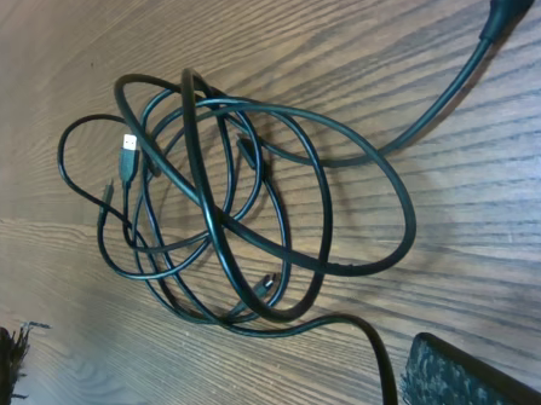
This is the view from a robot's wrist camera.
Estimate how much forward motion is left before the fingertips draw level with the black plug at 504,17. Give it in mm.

100 mm

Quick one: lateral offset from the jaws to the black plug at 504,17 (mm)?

right 112 mm

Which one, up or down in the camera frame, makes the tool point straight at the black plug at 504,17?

up

